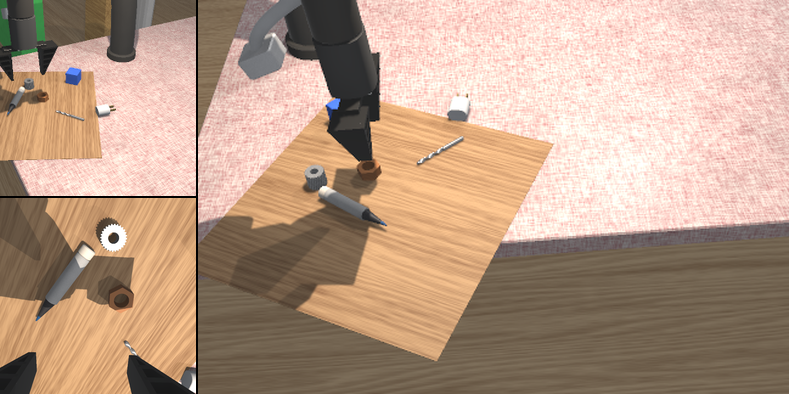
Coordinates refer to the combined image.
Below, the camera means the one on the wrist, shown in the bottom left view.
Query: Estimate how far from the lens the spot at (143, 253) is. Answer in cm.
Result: 18.6
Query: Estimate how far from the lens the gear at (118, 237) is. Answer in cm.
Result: 16.2
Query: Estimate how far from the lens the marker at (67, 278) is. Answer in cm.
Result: 17.7
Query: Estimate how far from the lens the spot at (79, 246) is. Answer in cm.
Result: 18.2
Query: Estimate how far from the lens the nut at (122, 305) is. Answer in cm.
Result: 19.7
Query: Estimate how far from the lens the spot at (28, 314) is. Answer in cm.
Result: 20.7
